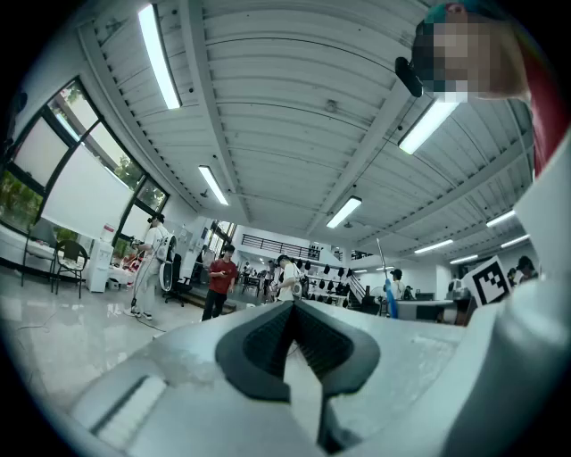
**Question:** Would the spot at pixel (234, 272) be more than 5m from the camera in this shot? Write 1 for yes and 0 for no.
**Answer:** 0

**Question:** Find how much deeper the spot at pixel (366, 205) is than the spot at pixel (330, 128) in this image. Roughly is fine.
**Answer:** About 1.2m.

**Question:** am i right that the spot at pixel (233, 190) is further from camera than the spot at pixel (201, 144)
Write 1 for yes and 0 for no.
**Answer:** 1

**Question:** distance camera the spot at pixel (194, 160)
Roughly is fine.
**Answer:** 2.1m, roughly.

**Question:** Range to the spot at pixel (399, 202)? Roughly is fine.
**Answer:** Approximately 2.1m.

**Question:** how far is it the spot at pixel (330, 128) to the spot at pixel (234, 272)
Roughly is fine.
**Answer:** Somewhere around 2.6m.

**Question:** Can you estimate how far the spot at pixel (399, 202) is from the spot at pixel (201, 144)? Roughly is fine.
**Answer:** I get 3.6m.

